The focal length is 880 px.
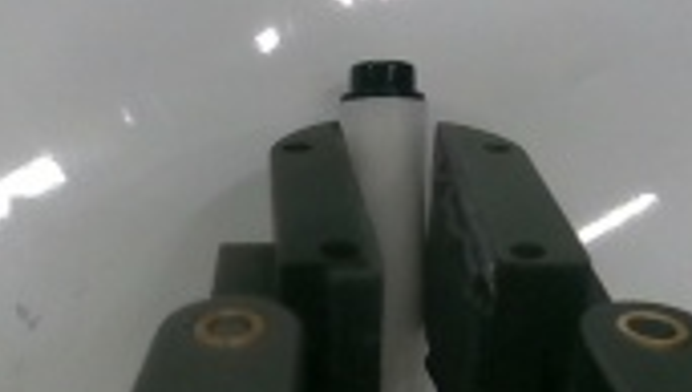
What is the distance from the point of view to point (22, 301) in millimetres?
103

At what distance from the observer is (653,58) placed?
0.402 ft

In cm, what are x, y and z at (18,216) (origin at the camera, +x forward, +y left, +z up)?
(10.4, 3.9, -0.3)

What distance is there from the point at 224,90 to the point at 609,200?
53 millimetres

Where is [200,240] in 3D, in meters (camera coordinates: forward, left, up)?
(0.108, 0.018, -0.006)

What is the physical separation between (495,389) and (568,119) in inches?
1.83

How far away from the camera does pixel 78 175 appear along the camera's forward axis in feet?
0.346

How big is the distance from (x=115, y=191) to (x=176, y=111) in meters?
0.012

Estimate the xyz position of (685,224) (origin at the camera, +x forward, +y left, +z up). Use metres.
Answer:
(0.122, -0.047, -0.004)

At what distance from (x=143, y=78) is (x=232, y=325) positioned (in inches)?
1.63

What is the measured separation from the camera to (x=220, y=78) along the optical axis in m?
0.110

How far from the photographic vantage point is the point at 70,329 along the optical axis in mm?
104

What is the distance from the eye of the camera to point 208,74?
109 mm

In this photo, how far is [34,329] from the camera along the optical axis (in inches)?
4.07

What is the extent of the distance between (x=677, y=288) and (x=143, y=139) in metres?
0.075

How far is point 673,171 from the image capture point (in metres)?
0.122

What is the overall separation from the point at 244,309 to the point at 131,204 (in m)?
0.033

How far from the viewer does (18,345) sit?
0.103m
